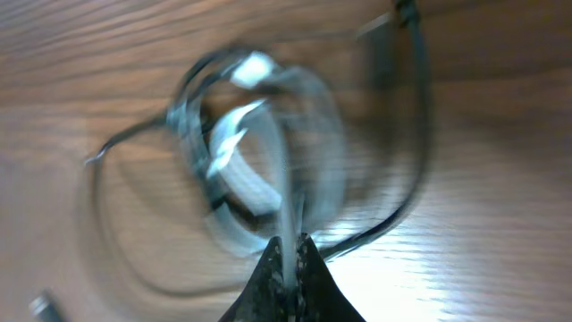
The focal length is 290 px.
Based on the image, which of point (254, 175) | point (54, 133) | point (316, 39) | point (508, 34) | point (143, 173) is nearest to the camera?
point (508, 34)

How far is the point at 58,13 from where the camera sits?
0.198m

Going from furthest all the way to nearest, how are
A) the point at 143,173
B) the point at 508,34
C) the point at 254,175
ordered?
the point at 143,173 > the point at 254,175 > the point at 508,34

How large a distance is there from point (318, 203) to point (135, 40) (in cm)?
14.9

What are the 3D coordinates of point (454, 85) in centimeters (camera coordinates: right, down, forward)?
(7.2, -3.1, 12.2)

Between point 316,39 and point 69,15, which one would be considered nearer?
point 316,39

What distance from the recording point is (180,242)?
191 millimetres

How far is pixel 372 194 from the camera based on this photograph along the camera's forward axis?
14.1 centimetres

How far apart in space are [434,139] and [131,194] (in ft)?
0.621

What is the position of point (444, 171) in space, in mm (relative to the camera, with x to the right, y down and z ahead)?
(72, 5, 128)

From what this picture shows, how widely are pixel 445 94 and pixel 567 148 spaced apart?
4.9 centimetres

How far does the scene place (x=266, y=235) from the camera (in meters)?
0.165

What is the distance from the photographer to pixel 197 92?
168mm

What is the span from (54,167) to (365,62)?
0.242 meters

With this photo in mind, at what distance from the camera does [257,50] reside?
151mm

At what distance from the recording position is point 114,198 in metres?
0.207

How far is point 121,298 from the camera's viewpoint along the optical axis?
0.728 ft

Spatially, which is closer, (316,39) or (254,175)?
(316,39)

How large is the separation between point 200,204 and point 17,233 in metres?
0.209

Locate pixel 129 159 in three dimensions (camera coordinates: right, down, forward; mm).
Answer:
(-105, 0, 196)

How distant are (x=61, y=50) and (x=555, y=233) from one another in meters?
0.301

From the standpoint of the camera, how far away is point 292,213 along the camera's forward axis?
0.157 meters

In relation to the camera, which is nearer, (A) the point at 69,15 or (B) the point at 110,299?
(A) the point at 69,15
